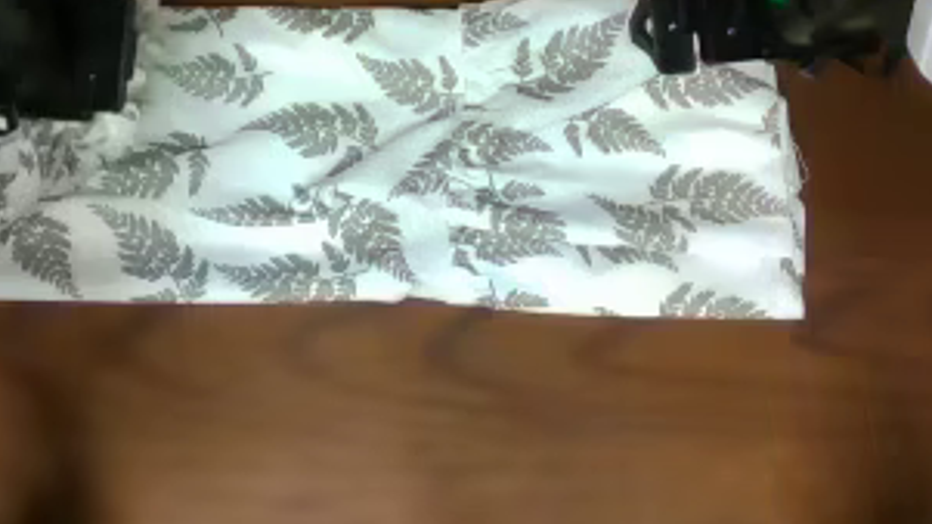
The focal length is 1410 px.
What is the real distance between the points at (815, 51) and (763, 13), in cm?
4.4
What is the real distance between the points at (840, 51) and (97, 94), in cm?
39.3
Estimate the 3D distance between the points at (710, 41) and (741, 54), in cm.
1.9
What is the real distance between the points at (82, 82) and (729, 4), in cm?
33.7
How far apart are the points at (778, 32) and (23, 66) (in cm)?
38.2
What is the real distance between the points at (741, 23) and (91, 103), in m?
0.34
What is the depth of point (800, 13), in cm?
70.7
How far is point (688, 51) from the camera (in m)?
0.77
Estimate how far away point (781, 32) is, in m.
0.73
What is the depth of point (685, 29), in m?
0.76
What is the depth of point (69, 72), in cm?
70.1
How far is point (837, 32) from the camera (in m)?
0.70
